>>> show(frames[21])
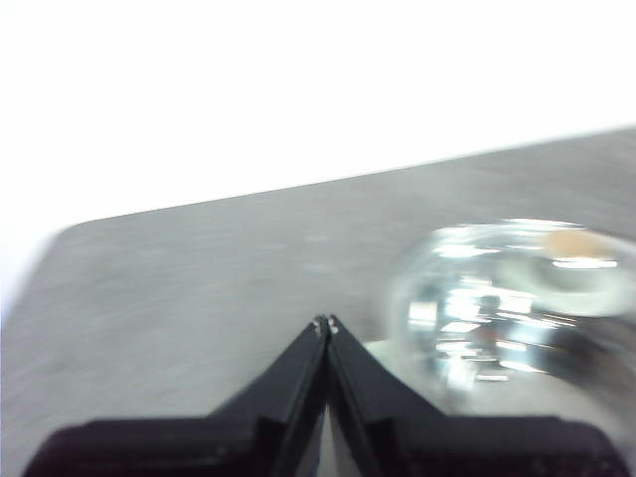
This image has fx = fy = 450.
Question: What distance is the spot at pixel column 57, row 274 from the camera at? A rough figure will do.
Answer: Looking through the camera, the spot at pixel column 57, row 274 is about 66cm away.

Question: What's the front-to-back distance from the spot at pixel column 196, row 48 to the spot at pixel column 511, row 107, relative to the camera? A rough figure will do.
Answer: The range offset of the spot at pixel column 511, row 107 beyond the spot at pixel column 196, row 48 is 16cm.

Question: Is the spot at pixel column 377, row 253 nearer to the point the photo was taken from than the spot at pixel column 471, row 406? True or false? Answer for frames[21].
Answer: false

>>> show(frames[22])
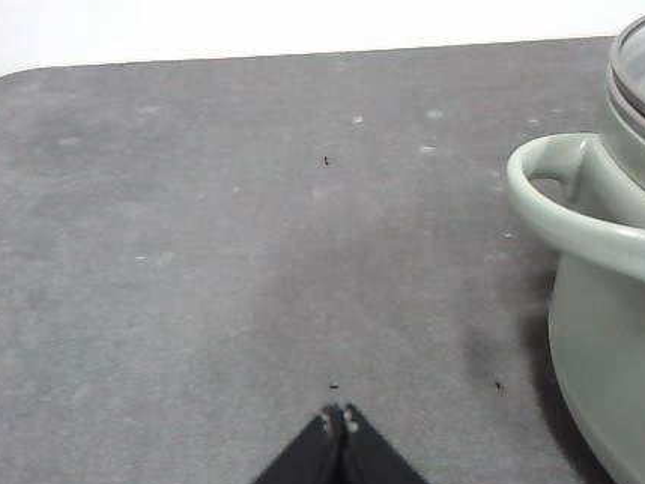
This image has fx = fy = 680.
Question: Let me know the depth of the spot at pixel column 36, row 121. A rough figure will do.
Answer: Along the camera's viewing axis, the spot at pixel column 36, row 121 is 62cm out.

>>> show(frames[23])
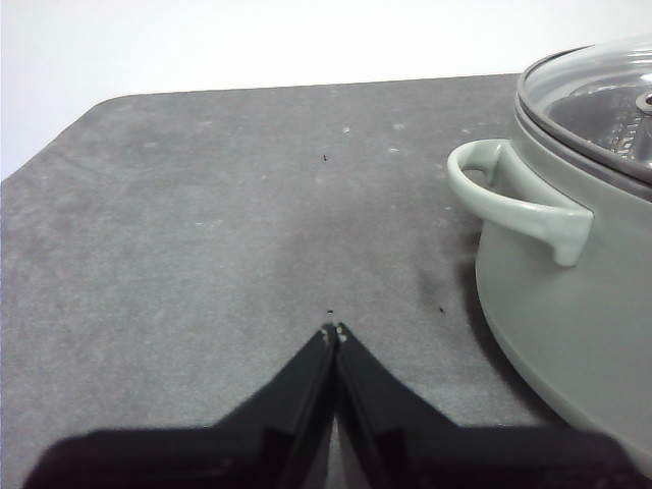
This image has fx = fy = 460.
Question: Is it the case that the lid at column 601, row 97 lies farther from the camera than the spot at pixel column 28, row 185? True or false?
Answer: false

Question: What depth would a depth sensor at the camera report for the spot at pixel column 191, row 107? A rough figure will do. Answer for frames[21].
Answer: Looking through the camera, the spot at pixel column 191, row 107 is about 74cm away.

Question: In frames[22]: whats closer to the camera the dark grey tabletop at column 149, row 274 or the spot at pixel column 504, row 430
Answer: Comparing how far the dark grey tabletop at column 149, row 274 and the spot at pixel column 504, row 430 are from the camera, the nearer is the spot at pixel column 504, row 430.

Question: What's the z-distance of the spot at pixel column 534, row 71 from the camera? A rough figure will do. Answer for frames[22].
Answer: The camera sees the spot at pixel column 534, row 71 at a depth of 65cm.

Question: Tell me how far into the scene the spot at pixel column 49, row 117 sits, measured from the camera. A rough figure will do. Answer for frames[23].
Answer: The spot at pixel column 49, row 117 is at a depth of 75cm.

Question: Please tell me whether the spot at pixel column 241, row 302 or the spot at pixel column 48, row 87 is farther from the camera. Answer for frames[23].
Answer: As for the spot at pixel column 241, row 302 and the spot at pixel column 48, row 87, the farther away is the spot at pixel column 48, row 87.

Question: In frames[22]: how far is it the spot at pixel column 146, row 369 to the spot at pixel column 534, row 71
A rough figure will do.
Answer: The distance from the spot at pixel column 146, row 369 to the spot at pixel column 534, row 71 is 49cm.

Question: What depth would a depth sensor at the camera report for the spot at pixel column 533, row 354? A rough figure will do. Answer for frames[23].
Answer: In camera coordinates, the spot at pixel column 533, row 354 has a depth of 22cm.

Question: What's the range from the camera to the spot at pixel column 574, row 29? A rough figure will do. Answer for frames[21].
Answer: The distance between the lens and the spot at pixel column 574, row 29 is 80cm.

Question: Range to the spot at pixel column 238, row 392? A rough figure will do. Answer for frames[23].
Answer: The distance between the lens and the spot at pixel column 238, row 392 is 26cm.

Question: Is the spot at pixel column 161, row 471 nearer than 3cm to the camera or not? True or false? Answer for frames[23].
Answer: false

